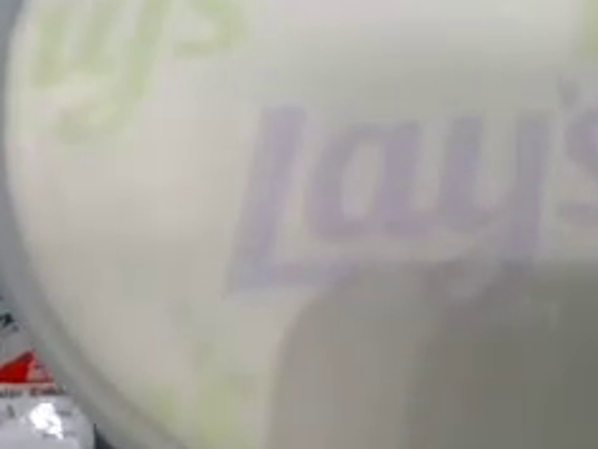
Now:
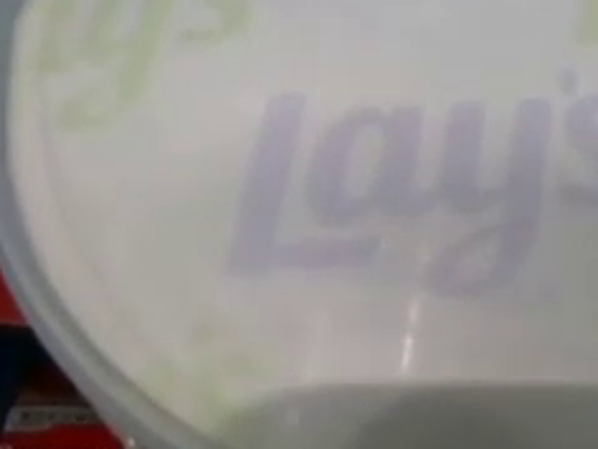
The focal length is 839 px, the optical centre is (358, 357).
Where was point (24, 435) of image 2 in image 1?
out of view
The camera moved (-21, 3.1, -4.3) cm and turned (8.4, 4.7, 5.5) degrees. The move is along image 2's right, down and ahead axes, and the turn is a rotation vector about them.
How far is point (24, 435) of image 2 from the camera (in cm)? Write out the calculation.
In image 1: out of view, so can't triangulate
Estimated depth ≈ 78.1 cm
